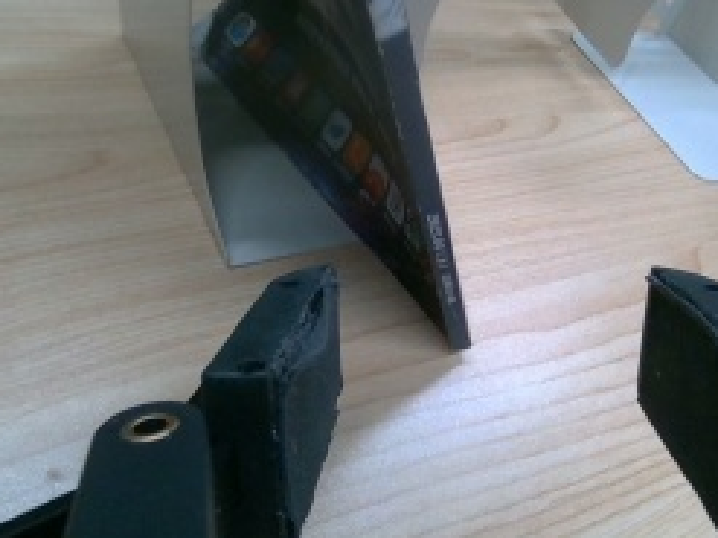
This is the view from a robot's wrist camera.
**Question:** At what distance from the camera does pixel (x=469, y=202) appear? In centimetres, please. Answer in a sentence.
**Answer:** Pixel (x=469, y=202) sits about 25.7cm away.

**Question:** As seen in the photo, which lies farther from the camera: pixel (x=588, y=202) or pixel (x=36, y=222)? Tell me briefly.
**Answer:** pixel (x=588, y=202)

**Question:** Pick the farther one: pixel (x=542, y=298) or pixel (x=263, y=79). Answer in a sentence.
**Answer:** Pixel (x=263, y=79), it's more distant.

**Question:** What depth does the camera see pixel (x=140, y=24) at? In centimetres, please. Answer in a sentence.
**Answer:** Pixel (x=140, y=24) sits about 23.7cm away.

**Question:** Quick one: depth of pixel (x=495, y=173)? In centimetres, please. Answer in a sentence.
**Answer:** I'd say 27.3cm.

